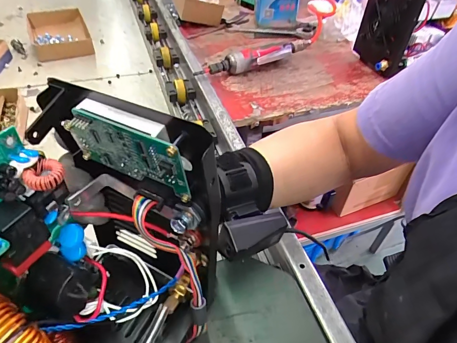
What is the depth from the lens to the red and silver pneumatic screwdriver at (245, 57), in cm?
64.6
